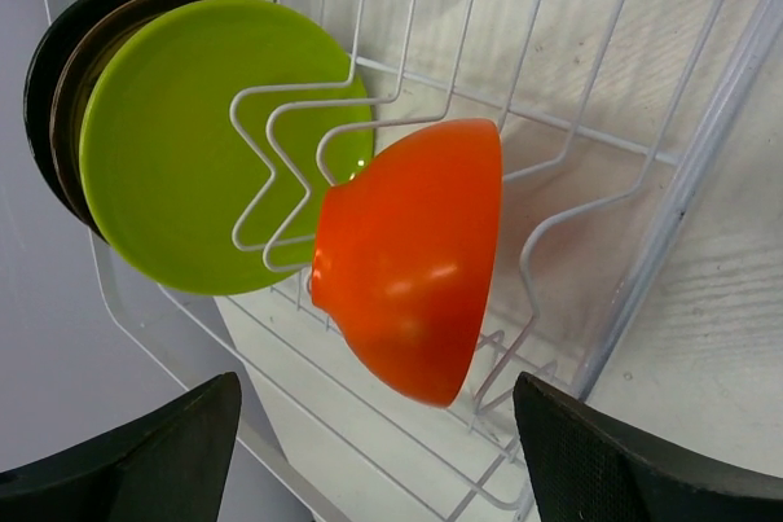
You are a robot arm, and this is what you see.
<question>The black plate at (48, 56) is where the lime-green plate at (171, 175) has to end up. Which way does it move, left or right?</question>
<answer>left</answer>
<question>Keeping the gripper still, would the orange bowl at (408, 231) need to go left to be in line with it? True or false?</question>
<answer>true</answer>
<question>As seen in the frame, should the black plate at (48, 56) be carried up or down to reach the lime-green plate at (171, 175)?</question>
<answer>down</answer>
<question>To bring the orange bowl at (408, 231) over to the black plate at (48, 56), does the robot need to move it down or up in the image?</question>
<answer>up</answer>
<question>The orange bowl at (408, 231) is the goal; which way does the lime-green plate at (171, 175) move relative to the camera: farther or closer?</question>
<answer>closer</answer>
